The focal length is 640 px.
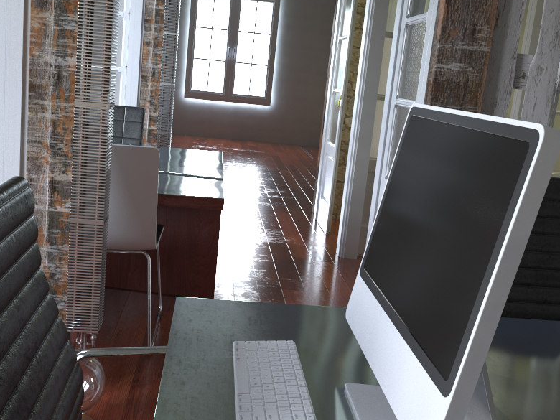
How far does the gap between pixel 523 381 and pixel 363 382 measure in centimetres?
31

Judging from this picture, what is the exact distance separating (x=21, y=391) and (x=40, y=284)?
0.24m

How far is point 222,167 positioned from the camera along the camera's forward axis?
152 inches

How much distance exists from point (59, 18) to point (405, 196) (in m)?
1.47

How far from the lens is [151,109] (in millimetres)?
5163

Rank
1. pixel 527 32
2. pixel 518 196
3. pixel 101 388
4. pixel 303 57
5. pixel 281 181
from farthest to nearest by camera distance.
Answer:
pixel 303 57 → pixel 281 181 → pixel 527 32 → pixel 101 388 → pixel 518 196

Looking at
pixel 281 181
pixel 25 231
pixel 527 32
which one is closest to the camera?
pixel 25 231

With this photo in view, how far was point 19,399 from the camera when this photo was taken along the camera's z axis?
925mm

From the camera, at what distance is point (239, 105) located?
38.4 ft

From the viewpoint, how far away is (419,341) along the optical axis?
85 cm

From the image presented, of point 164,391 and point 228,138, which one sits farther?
point 228,138

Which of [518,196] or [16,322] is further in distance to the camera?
[16,322]

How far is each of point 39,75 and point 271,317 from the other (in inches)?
48.6

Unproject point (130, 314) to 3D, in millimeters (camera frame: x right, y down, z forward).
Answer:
(-751, 521, 3192)

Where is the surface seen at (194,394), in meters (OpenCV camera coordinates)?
(-0.14, 0.29, 1.01)

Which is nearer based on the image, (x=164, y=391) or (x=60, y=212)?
(x=164, y=391)

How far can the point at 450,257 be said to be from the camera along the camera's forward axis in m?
0.82

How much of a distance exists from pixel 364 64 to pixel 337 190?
1697 mm

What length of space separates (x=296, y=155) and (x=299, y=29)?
2.65 m

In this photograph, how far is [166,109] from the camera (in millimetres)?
5205

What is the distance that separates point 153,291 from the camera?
3.51 metres

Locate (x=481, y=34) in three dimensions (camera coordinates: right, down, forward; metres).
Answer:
(0.66, -0.58, 2.08)

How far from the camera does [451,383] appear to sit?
74 centimetres
